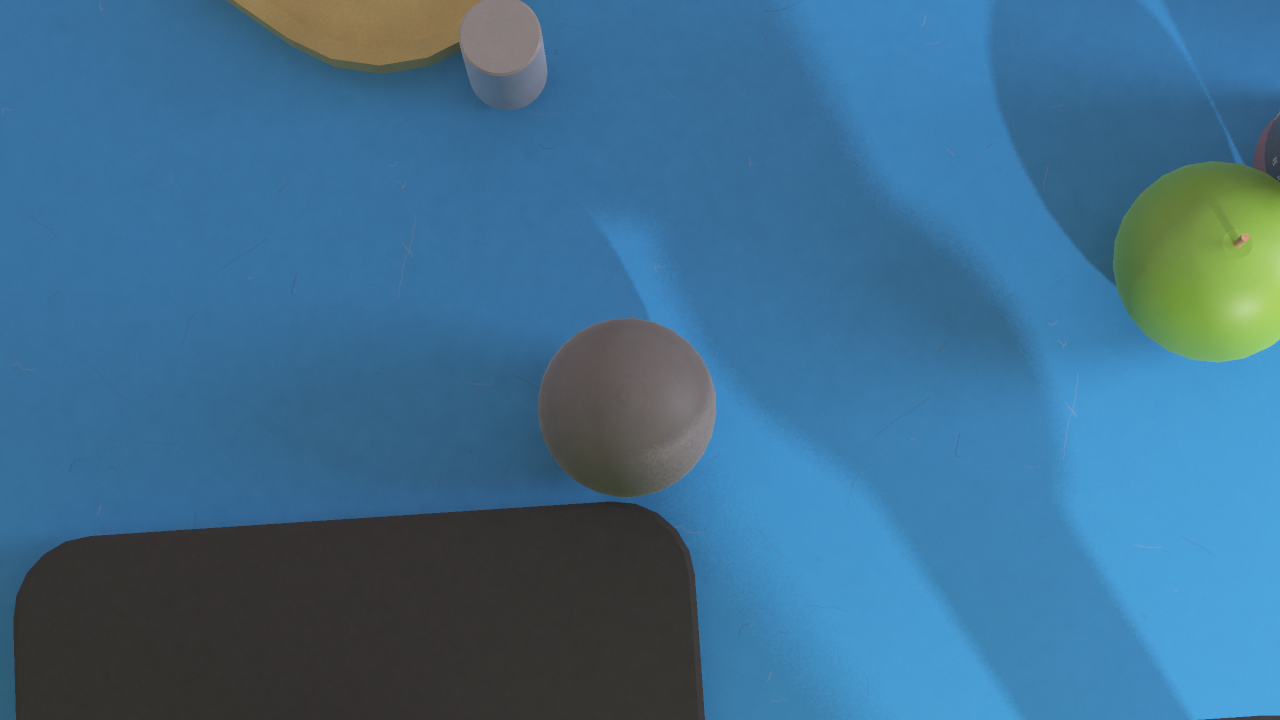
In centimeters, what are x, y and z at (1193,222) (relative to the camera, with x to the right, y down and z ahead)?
(17.1, -4.2, 74.1)

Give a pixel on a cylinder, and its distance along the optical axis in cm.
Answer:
(503, 53), 76.2 cm

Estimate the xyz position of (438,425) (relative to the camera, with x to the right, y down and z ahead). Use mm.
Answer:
(-66, 22, 790)

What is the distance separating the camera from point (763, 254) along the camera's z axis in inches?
31.40

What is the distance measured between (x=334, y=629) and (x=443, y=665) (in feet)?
0.121

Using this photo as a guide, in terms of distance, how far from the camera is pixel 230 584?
0.772 meters

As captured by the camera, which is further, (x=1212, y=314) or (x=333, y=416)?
(x=333, y=416)

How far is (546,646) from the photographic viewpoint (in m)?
0.769

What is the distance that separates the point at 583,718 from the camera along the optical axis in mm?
765

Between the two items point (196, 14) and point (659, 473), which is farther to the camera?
point (196, 14)

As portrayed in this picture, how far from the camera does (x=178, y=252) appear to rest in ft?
2.620

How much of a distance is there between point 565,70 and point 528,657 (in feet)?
0.646

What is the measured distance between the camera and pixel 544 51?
785 mm

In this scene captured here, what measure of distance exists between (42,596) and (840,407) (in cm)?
26.6

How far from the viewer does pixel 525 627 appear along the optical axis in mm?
770

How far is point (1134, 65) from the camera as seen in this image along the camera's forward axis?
80.7 cm

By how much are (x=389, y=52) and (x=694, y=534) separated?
7.44 inches
